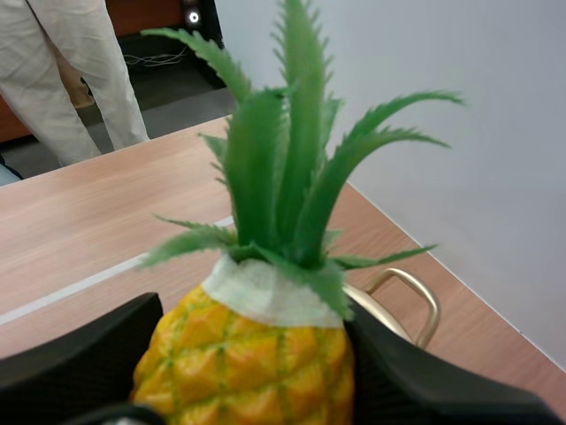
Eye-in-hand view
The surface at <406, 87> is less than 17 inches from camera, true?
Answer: Yes
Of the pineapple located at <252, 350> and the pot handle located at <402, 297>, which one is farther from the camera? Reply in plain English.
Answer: Depth comparison of the pot handle located at <402, 297> and the pineapple located at <252, 350>: the farther is the pot handle.
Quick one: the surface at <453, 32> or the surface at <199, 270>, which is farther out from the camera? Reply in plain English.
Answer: Of the surface at <199, 270> and the surface at <453, 32>, the camera is farther from the surface at <199, 270>.
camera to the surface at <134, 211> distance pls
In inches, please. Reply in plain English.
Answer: The z-distance from the camera to the surface at <134, 211> is 16.0 inches.
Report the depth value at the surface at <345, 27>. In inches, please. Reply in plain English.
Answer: The distance between the camera and the surface at <345, 27> comes out to 12.9 inches.
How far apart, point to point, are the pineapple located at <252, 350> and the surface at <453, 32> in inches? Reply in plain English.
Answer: The estimated distance from the surface at <453, 32> to the pineapple located at <252, 350> is 10.1 inches.
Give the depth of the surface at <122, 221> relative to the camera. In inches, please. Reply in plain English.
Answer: The distance between the lens and the surface at <122, 221> is 15.6 inches.
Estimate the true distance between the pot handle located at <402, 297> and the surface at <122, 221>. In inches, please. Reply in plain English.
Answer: The real-world distance between the pot handle located at <402, 297> and the surface at <122, 221> is approximately 12.5 inches.
